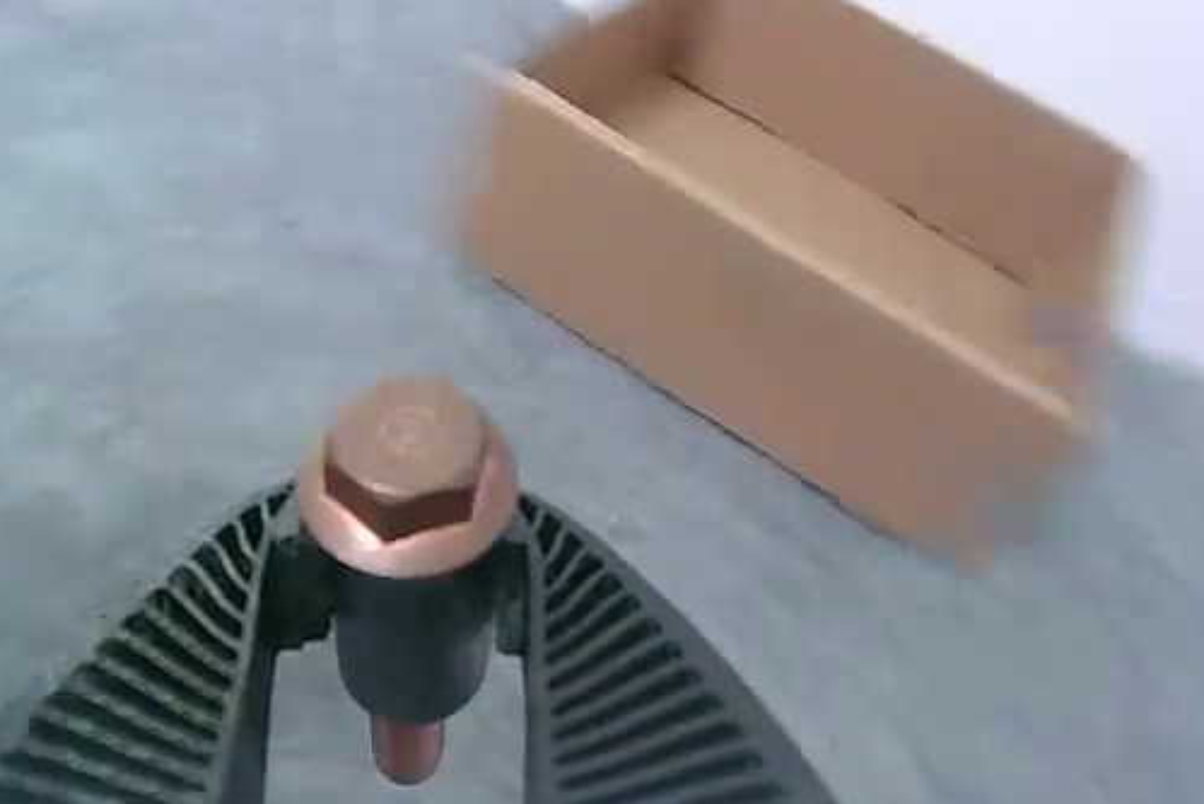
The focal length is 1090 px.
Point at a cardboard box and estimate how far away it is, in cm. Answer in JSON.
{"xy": [799, 213], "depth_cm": 44.6}
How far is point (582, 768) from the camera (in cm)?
8.5
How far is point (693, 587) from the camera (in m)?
0.296
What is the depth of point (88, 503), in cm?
26.1
